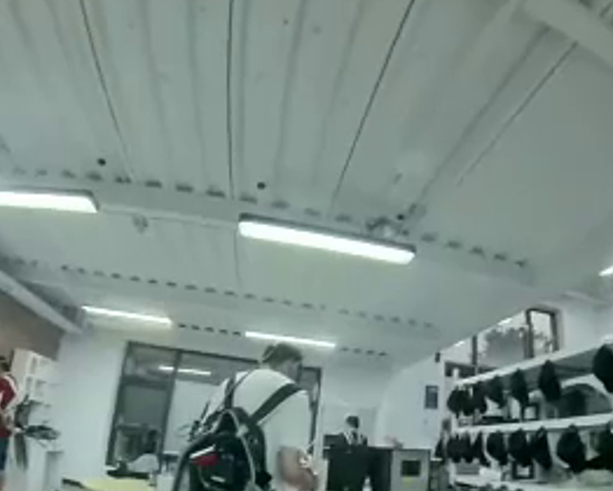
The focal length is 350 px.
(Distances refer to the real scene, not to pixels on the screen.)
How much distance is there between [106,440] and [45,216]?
361.1cm

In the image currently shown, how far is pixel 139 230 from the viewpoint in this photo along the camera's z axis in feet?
10.670

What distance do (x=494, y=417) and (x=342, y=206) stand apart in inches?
79.95

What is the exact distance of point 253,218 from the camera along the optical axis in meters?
2.334

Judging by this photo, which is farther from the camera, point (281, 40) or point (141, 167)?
point (141, 167)

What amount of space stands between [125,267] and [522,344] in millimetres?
6459

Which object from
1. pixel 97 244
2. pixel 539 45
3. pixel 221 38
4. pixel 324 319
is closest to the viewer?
pixel 539 45

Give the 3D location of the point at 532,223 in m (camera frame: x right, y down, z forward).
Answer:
(1.691, -0.243, 2.398)

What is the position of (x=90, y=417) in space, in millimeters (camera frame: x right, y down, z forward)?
(-3509, 2470, 4791)

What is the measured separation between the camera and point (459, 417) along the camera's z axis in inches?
103.92

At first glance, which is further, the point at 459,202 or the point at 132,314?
the point at 132,314

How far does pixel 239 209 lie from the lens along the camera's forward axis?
8.949 feet

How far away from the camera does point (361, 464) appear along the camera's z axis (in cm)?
263.5

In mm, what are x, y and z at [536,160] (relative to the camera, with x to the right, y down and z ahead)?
(1359, -586, 1911)

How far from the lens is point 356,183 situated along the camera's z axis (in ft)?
7.975

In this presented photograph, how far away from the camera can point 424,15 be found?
1409 mm

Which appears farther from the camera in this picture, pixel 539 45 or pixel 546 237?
pixel 546 237

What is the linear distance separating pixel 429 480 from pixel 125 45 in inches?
142.87

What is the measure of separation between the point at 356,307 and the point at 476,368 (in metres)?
2.846

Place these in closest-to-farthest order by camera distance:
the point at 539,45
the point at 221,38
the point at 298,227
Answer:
the point at 539,45 → the point at 221,38 → the point at 298,227

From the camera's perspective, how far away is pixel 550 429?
1.595 m

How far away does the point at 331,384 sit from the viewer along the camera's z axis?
515.3 cm

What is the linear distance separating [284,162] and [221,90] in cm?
61.5
